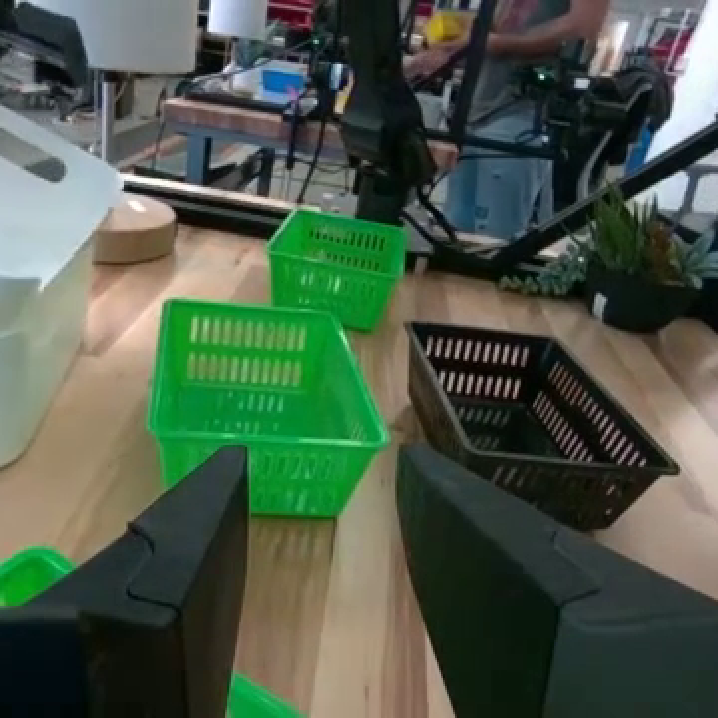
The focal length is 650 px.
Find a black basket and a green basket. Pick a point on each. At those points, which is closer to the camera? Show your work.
Black basket: pixel (517, 415), depth ≈ 46.1 cm
Green basket: pixel (350, 240), depth ≈ 66.8 cm
Compare the depths: 46.1 < 66.8
Answer: black basket
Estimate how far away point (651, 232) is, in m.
0.598
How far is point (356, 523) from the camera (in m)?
0.337
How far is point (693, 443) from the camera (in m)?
0.463
